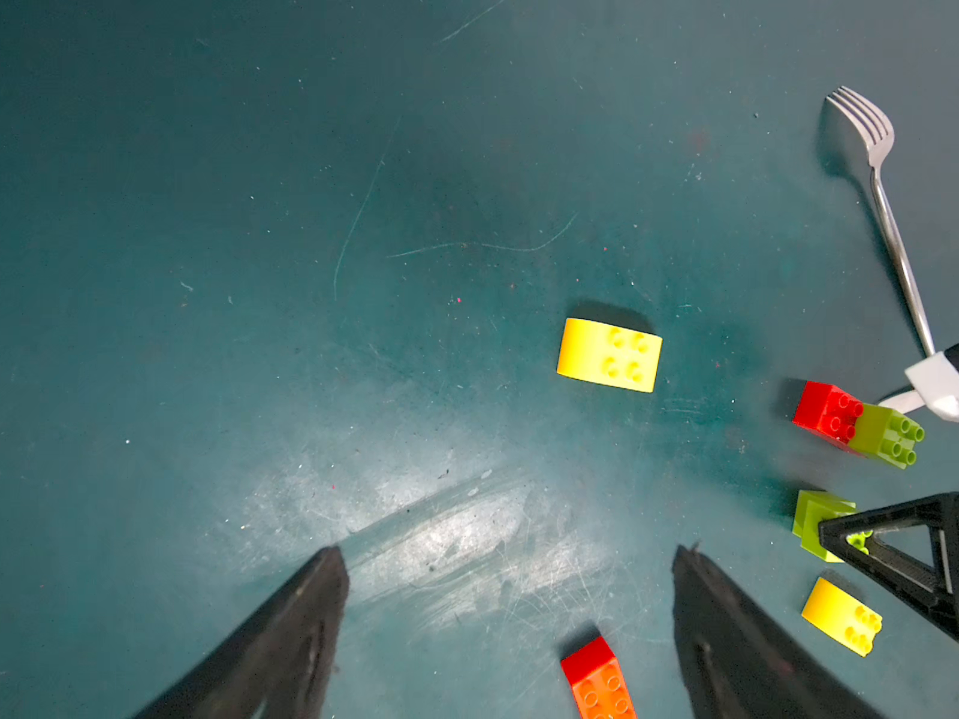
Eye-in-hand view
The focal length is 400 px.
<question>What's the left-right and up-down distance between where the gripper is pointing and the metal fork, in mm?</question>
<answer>Right: 248 millimetres; up: 95 millimetres.</answer>
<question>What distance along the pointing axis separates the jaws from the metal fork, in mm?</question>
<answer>Approximately 254 millimetres.</answer>
